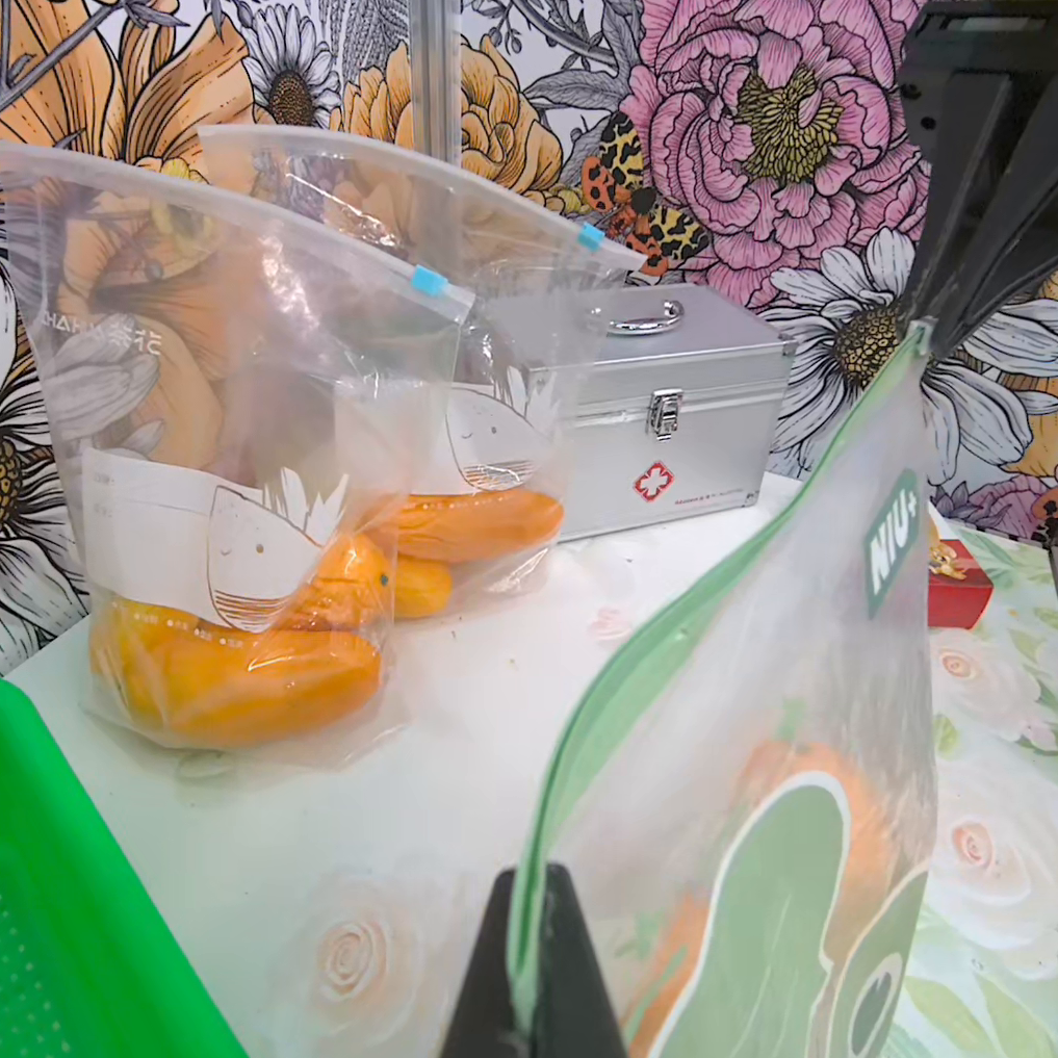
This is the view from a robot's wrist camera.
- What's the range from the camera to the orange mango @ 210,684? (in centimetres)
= 40.0
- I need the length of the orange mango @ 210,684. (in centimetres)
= 17.0
